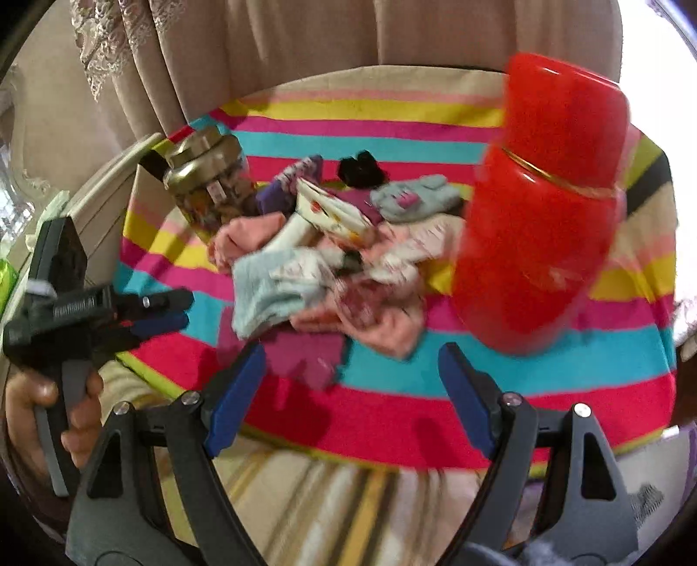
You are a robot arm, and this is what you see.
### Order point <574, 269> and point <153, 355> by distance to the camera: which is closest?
point <574, 269>

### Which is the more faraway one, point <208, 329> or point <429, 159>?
point <429, 159>

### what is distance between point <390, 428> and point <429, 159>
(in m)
approximately 0.430 metres

